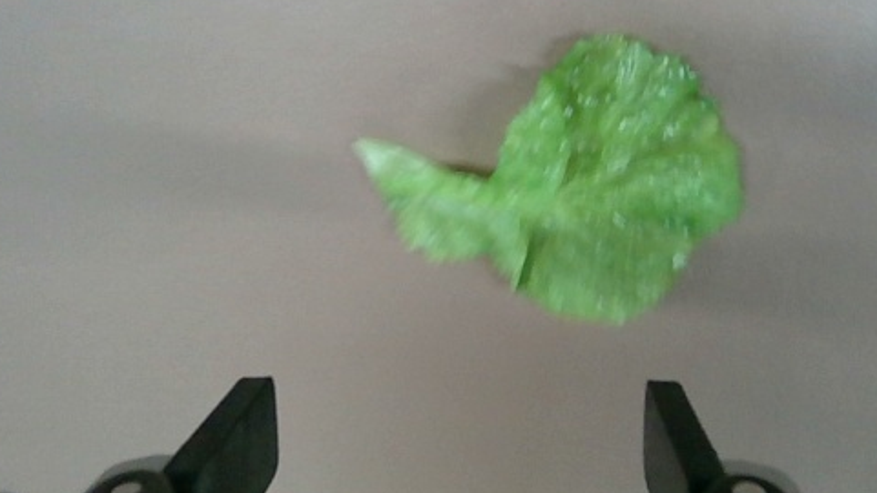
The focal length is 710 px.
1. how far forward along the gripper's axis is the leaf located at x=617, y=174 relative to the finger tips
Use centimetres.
About 15 cm.
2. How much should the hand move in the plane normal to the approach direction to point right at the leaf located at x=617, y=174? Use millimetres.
You'd move 60 mm right and 42 mm up.
